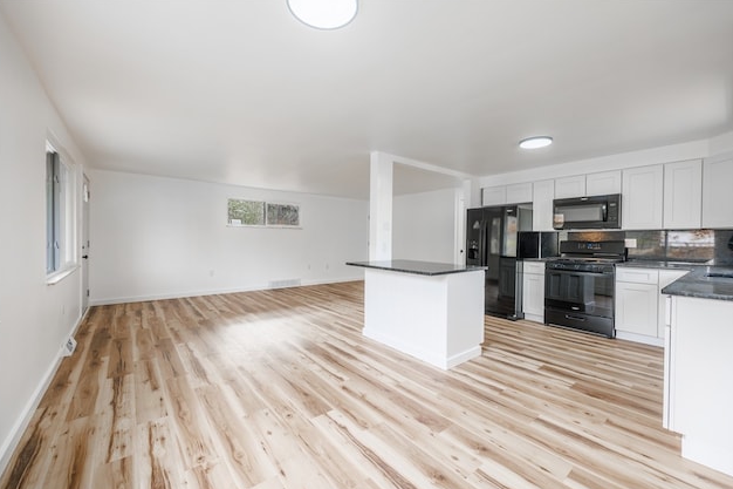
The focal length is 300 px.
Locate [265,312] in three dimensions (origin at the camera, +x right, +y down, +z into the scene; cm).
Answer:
(-164, 110, 490)

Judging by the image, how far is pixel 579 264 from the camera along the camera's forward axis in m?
3.87

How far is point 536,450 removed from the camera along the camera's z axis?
5.56 ft

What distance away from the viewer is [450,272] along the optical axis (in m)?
2.68

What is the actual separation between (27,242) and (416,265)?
10.2 ft

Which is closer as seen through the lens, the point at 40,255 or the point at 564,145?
the point at 40,255

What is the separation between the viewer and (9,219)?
173cm

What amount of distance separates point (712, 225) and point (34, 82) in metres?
6.25

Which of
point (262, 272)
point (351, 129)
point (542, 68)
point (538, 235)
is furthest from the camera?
point (262, 272)

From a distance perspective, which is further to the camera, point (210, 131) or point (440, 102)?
point (210, 131)

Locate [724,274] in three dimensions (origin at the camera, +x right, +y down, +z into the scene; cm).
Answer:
(326, 28, 275)

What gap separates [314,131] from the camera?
132 inches

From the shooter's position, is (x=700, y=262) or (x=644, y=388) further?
(x=700, y=262)

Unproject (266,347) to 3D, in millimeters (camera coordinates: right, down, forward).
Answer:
(-1097, 1128, 3306)

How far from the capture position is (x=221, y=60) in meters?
2.02

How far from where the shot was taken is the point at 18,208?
1859 millimetres

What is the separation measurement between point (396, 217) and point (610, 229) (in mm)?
5079

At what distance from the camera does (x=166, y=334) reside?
12.2 feet

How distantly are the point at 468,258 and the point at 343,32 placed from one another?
13.5 ft

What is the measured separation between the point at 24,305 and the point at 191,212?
177 inches

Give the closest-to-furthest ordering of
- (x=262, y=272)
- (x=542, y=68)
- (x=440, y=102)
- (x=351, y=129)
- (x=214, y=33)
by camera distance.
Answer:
(x=214, y=33), (x=542, y=68), (x=440, y=102), (x=351, y=129), (x=262, y=272)

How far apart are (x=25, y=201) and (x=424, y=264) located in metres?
3.30

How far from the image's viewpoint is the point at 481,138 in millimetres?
3476
